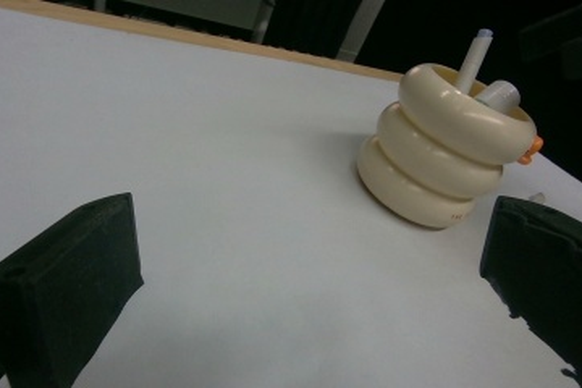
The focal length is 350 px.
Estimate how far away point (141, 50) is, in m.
0.334
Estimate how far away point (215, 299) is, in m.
0.166
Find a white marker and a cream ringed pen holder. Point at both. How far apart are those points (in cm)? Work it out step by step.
White marker: at (474, 57), depth ≈ 26.0 cm
Cream ringed pen holder: at (443, 143), depth ≈ 23.7 cm
Difference across the image ≈ 7.6 cm
Depth difference = 26.0 - 23.7 = 2.3 cm
Distance = √(difference across the image² + depth difference²) = √(7.6² + 2.3²) = 7.9 cm
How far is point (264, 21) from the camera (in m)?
1.783
